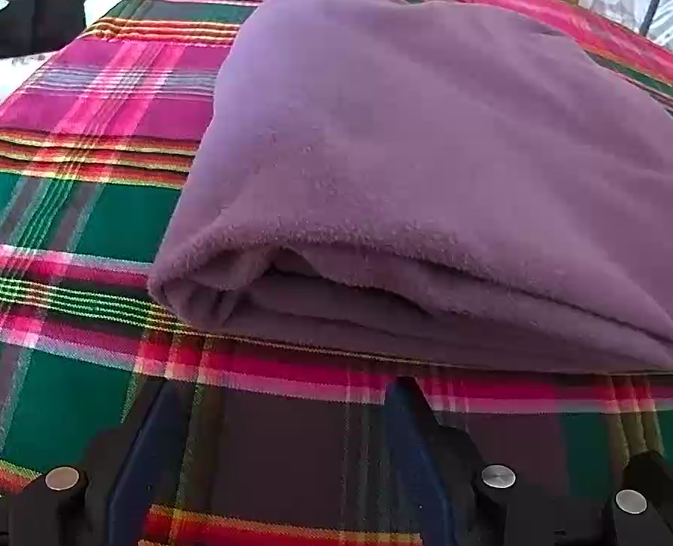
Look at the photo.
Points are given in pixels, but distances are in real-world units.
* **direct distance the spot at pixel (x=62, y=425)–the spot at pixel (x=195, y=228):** 7.0 centimetres
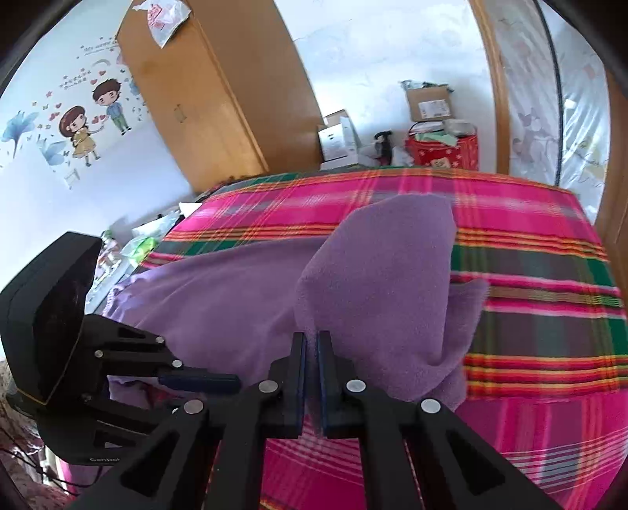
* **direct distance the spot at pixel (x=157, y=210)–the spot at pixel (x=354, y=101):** 137.5 centimetres
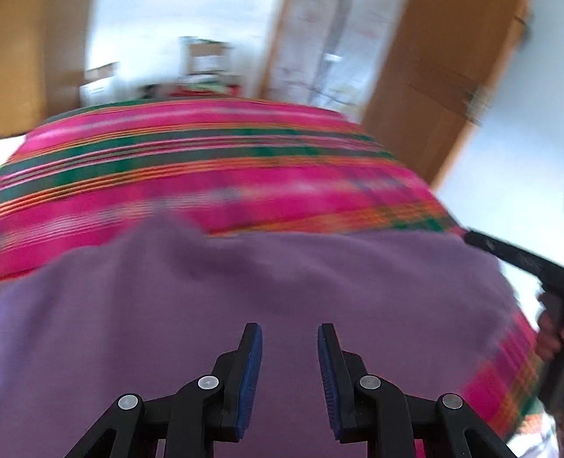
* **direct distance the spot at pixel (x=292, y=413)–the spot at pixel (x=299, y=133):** 44.9 centimetres
